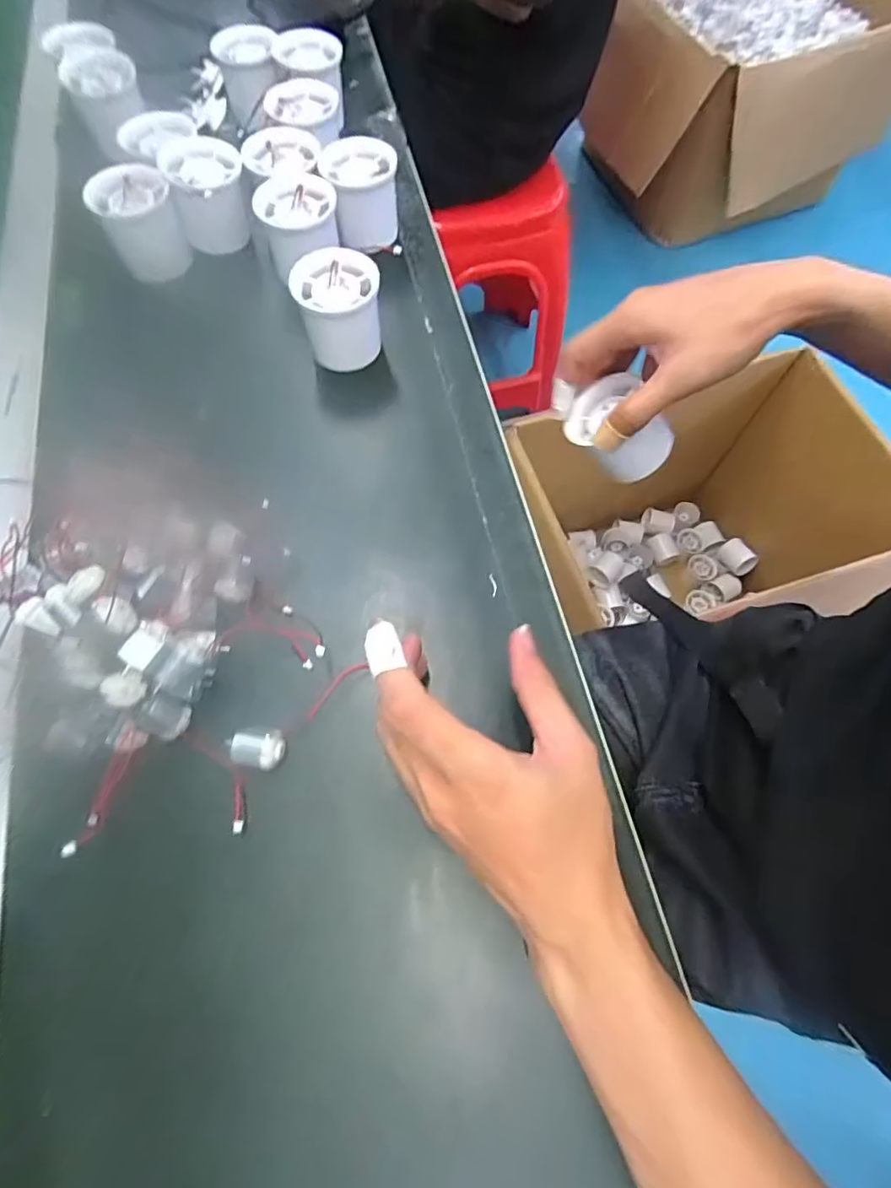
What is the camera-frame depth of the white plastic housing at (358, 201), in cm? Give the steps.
Edges: (359, 135), (359, 251)
Actual span across the view ≈ 8.9 cm
Span in pixels = 251 - 135 = 116 px
Focal length ≈ 540 px
Depth = focal length × actual span / span in pixels = 540 × 8.9 / 116 = 41.4 cm
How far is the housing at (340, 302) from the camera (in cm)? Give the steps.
Edges: (335, 247), (335, 373)
Actual span across the view ≈ 8.7 cm
Span in pixels = 373 - 247 = 126 px
Depth = focal length × actual span / span in pixels = 540 × 8.7 / 126 = 37.3 cm
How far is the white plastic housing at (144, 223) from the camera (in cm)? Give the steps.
Edges: (108, 167), (180, 277)
Actual span across the view ≈ 9.7 cm
Span in pixels = √((180 - 108)² + (277 - 167)²) = 131 px
Depth = focal length × actual span / span in pixels = 540 × 9.7 / 131 = 40.0 cm
